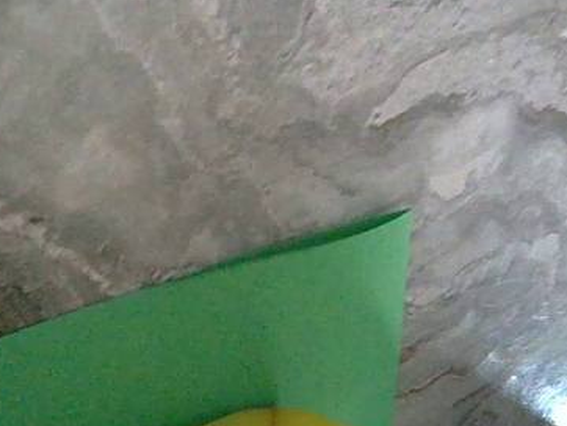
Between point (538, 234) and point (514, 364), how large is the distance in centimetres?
3.4

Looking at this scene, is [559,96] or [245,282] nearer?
[245,282]

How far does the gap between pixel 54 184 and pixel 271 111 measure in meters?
0.029

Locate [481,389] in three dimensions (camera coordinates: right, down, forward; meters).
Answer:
(0.045, 0.040, 0.140)

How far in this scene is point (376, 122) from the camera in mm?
92

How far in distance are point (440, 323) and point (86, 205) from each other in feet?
0.255

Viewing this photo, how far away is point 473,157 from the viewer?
0.362 ft

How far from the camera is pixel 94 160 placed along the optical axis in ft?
0.217

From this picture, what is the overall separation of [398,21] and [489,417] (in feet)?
0.332

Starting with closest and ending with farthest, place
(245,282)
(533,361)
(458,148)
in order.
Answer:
(245,282) → (458,148) → (533,361)

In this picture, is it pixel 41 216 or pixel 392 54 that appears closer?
pixel 41 216

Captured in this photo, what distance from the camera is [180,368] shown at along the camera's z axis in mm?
81

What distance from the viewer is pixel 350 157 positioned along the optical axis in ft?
0.298

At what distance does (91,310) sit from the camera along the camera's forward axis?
0.070 meters

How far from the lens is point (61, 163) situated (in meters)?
0.064

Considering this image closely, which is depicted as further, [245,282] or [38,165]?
[245,282]

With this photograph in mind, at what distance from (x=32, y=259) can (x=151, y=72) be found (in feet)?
0.079

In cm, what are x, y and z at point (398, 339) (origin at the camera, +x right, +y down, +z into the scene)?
(2.1, 2.3, 11.2)

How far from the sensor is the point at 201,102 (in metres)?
0.072

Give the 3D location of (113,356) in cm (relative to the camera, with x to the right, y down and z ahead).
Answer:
(-2.1, 1.7, 7.4)

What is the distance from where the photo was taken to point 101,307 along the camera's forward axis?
0.233 ft

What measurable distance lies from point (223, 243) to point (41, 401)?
0.095 feet

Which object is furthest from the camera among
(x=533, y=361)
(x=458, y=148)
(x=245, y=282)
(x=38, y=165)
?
(x=533, y=361)
